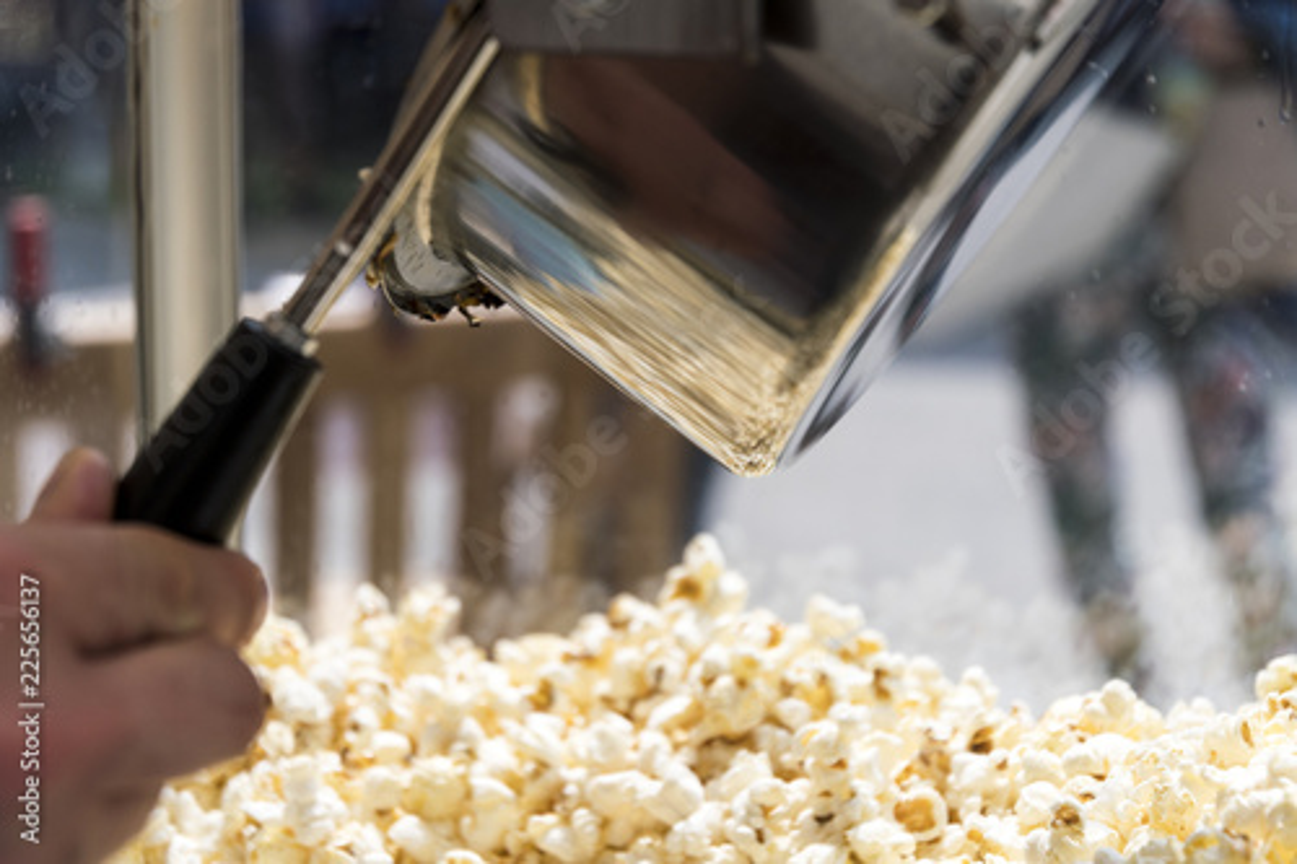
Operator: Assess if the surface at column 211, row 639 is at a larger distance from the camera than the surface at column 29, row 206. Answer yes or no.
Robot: No.
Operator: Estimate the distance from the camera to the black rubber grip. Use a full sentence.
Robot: The range from the camera to the black rubber grip is 23.6 inches.
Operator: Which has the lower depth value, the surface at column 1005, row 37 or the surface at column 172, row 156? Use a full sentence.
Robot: The nearer to the camera, of the surface at column 1005, row 37 and the surface at column 172, row 156, is the surface at column 1005, row 37.
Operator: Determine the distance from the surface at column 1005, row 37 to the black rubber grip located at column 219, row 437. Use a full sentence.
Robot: From the surface at column 1005, row 37 to the black rubber grip located at column 219, row 437 it is 8.2 inches.
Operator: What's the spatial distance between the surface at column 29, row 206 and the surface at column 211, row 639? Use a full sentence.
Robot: Taking depth into account, the surface at column 29, row 206 and the surface at column 211, row 639 are 9.8 inches apart.
